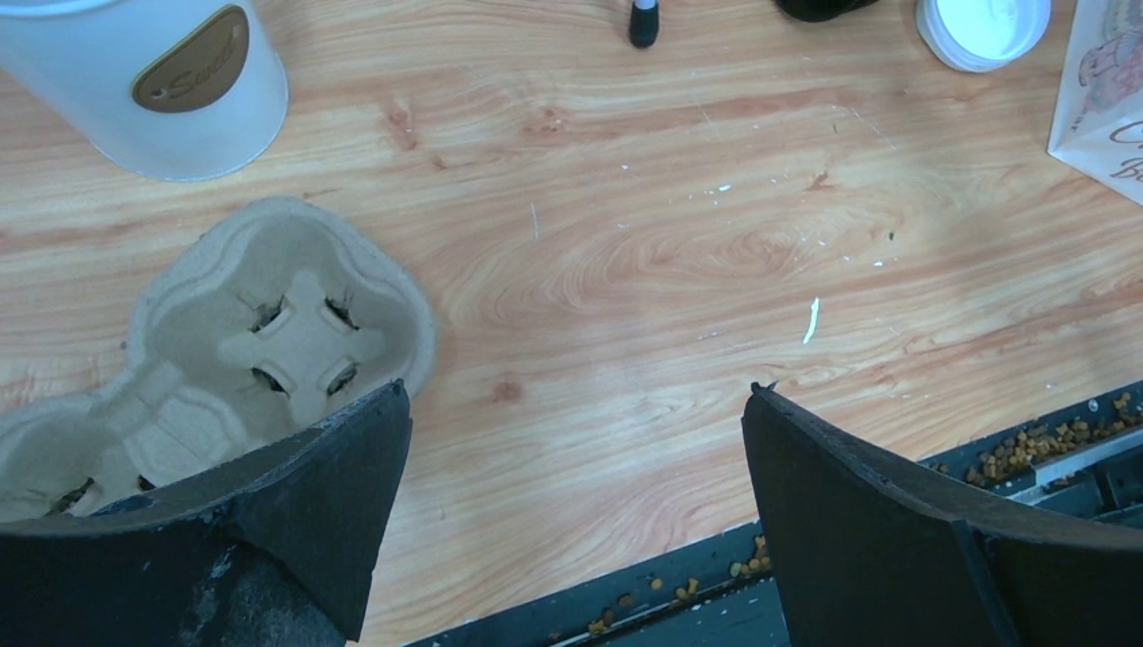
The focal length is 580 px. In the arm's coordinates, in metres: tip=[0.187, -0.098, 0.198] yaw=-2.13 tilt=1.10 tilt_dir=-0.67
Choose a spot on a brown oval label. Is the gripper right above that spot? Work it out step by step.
Brown oval label: pixel (183, 81)
Where the gripper would land: (504, 422)
Error right in the picture ≈ -0.149 m
Error up in the picture ≈ 0.136 m
Picture right, in the arm's axes = (cos(yaw), sin(yaw)) = (cos(-2.13), sin(-2.13)) = (-0.531, -0.848)
Picture up, in the arm's axes = (-sin(yaw), cos(yaw)) = (0.848, -0.531)
Move = error right * picture right + error up * picture up = -0.149 * (-0.531, -0.848) + 0.136 * (0.848, -0.531) = (0.194, 0.054) m
Goal = tip + move = (0.187, -0.098) + (0.194, 0.054) = (0.381, -0.044) m
Distance to move = sqrt(0.194^2 + 0.054^2) = 0.201 m
Lined up (within 0.02 m)? 0.201 >= 0.02, so no
